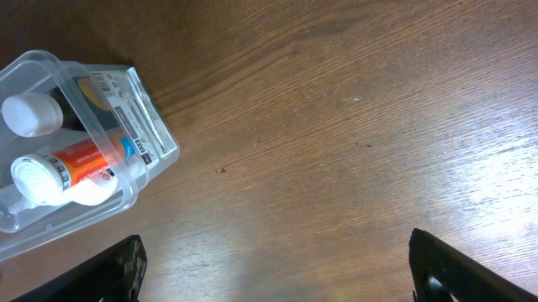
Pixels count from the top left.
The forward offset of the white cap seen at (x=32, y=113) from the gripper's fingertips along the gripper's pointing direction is 0.110 m.
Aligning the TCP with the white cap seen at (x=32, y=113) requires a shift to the left.
